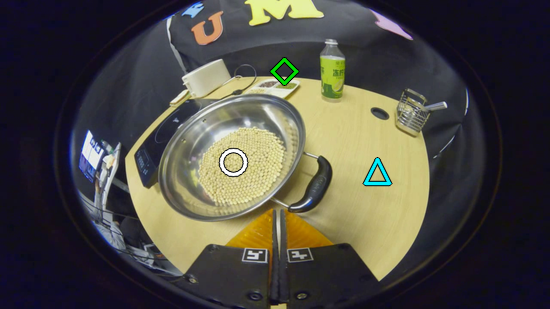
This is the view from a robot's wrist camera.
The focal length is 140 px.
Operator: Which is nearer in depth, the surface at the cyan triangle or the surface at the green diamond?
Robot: The surface at the cyan triangle.
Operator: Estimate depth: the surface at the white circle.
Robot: 250 mm.
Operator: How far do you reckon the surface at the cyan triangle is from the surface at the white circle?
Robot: 274 mm.
